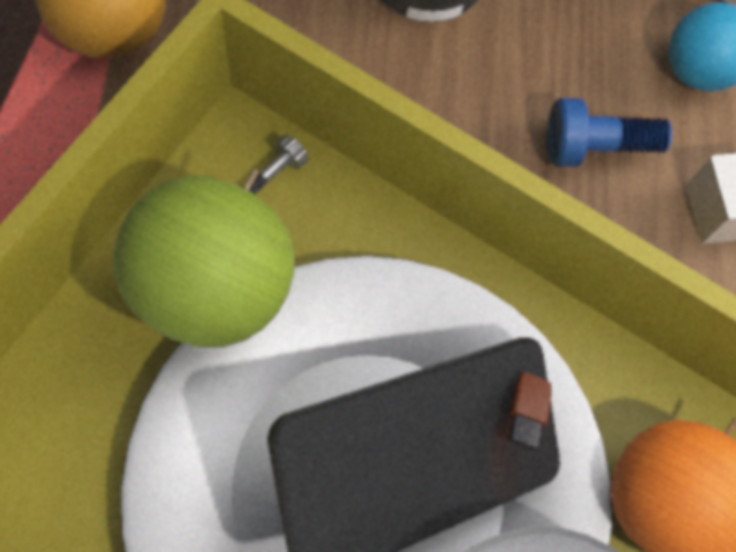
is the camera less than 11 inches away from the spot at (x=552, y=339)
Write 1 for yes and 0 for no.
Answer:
0
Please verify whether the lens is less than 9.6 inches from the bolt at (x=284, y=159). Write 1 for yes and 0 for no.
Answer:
0
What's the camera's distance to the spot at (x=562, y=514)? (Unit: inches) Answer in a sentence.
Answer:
The depth is 17.5 inches.
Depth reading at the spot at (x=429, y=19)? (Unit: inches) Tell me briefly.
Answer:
21.6 inches, roughly.
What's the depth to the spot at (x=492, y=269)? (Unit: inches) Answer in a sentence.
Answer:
The spot at (x=492, y=269) sits about 19.8 inches away.
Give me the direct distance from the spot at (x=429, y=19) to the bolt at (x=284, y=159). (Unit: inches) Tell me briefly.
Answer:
About 5.1 inches.
